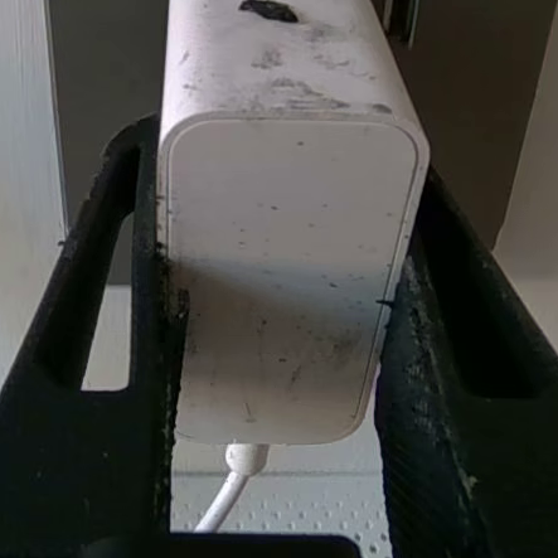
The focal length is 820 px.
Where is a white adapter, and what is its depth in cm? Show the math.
Pixel: (294, 154)
Endpoints: (159, 193), (417, 200)
Span in pixels = √((417 - 159)² + (200 - 193)²) = 258 px
Actual span ≈ 3.0 cm
Depth = focal length · actual span / span in pixels = 820 · 3.0 / 258 = 9.5 cm
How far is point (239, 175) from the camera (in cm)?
9.5
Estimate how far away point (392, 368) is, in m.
0.104
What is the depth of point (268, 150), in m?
0.093
